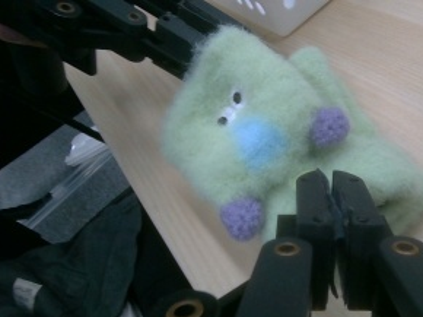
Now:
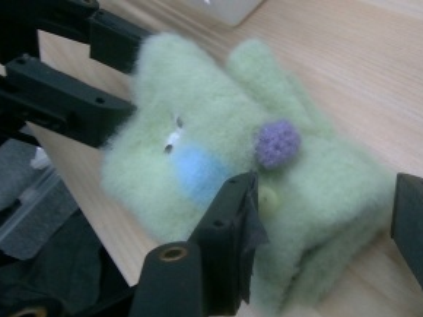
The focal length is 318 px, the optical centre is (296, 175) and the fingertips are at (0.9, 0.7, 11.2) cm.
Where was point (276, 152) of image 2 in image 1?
[329, 132]
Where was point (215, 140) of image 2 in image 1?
[276, 113]
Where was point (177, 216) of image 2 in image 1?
[229, 178]
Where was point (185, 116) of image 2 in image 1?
[252, 91]
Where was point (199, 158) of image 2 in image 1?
[258, 128]
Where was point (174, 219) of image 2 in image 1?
[226, 180]
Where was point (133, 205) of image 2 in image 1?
[188, 168]
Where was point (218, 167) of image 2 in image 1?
[275, 136]
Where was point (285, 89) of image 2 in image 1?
[333, 92]
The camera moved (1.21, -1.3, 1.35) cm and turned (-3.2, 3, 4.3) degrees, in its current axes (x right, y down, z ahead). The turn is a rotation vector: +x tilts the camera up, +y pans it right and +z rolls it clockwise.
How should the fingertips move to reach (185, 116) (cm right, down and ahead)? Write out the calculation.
In image 1: (252, 91)
Lens distortion: small
With the camera's turn undone = (252, 91) rotated by (3.2, -3, -4.3) degrees = (227, 75)
Shift in x = 227 - 185 = 42 px
Pixels from centre = 227 - 296 = -69 px
Depth = (focal length × move right - pixels from centre × move ahead) / shift = (318 × 1.21 - (-69) × 1.35) / 42 = (384.78 - (-93.15)) / 42 = 477.93 / 42 = 11.4 cm
Right of the camera = (x - centre x) × depth / focal length = (185 - 296) × 11.4 / 318 = -4.0 cm
Down from the camera = (y - centre y) × depth / focal length = (116 - 175) × 11.4 / 318 = -2.1 cm
Offset = (right, down, depth) - fingertips = (-4.0, -2.1, 11.4) - (0.9, 0.7, 11.2) = (-4.9, -2.8, 0.2) cm
Would closing now pinch that exact spot? no
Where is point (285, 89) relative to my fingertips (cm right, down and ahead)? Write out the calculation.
In image 1: (333, 92)
Lens distortion: small
With the camera's turn undone = (333, 92) rotated by (3.2, -3, -4.3) degrees = (310, 71)
Shift in x = 310 - 285 = 25 px
Pixels from centre = 310 - 296 = 14 px
Depth = (focal length × move right - pixels from centre × move ahead) / shift = (318 × 1.21 - 14 × 1.35) / 25 = (384.78 - 18.9) / 25 = 365.88 / 25 = 14.6 cm
Right of the camera = (x - centre x) × depth / focal length = (285 - 296) × 14.6 / 318 = -0.5 cm
Down from the camera = (y - centre y) × depth / focal length = (89 - 175) × 14.6 / 318 = -3.9 cm
Offset = (right, down, depth) - fingertips = (-0.5, -3.9, 14.6) - (0.9, 0.7, 11.2) = (-1.4, -4.6, 3.4) cm
Would closing now pinch that exact spot? no
